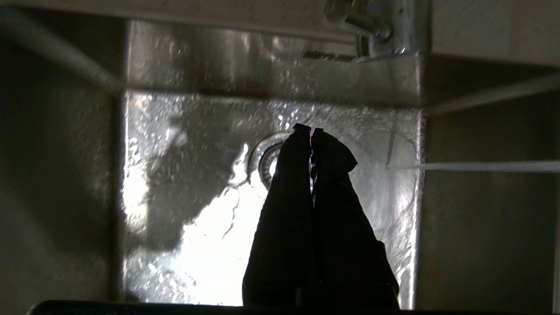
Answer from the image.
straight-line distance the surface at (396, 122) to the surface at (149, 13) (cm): 37.4
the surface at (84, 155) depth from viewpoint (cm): 31.9
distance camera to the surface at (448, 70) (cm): 28.7
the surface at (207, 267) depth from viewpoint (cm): 42.5
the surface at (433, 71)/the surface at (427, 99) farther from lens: surface at (427, 99)
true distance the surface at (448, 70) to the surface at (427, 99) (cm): 12.2
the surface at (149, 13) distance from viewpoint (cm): 20.6
